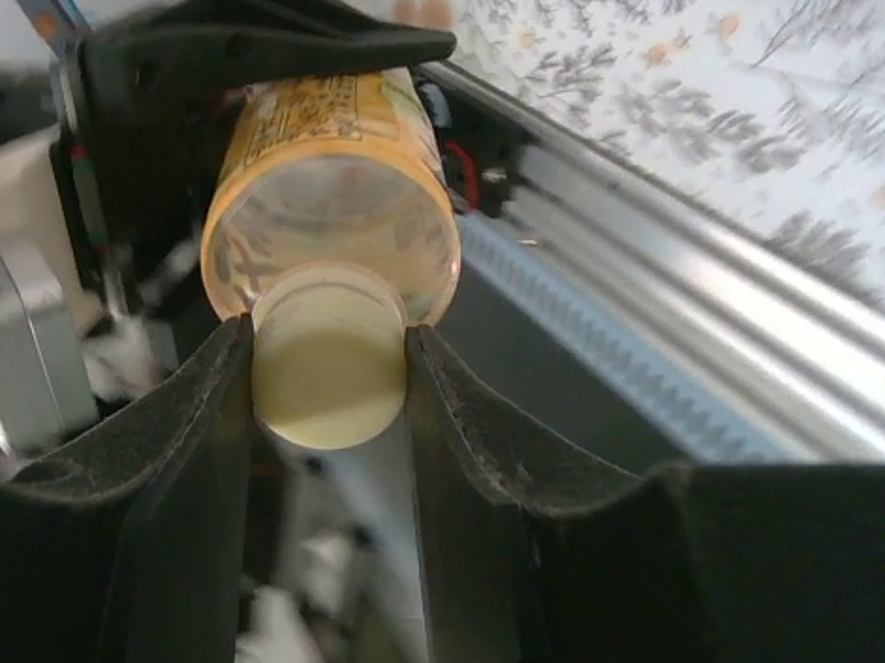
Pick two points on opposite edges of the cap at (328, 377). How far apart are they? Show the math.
Actual span ≈ 3.6 cm
Opposite edges: (328, 265), (328, 449)
Span in pixels = 449 − 265 = 184 px
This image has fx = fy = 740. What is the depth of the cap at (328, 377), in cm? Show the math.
Distance = focal length × actual span ÷ span in pixels = 740 × 3.6 ÷ 184 = 14.5 cm
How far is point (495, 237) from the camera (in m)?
0.541
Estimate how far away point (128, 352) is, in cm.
140.6
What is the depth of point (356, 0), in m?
0.638
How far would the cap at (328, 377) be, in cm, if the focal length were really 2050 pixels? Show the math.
Distance = focal length × actual span ÷ span in pixels = 2050 × 3.6 ÷ 184 = 40.1 cm
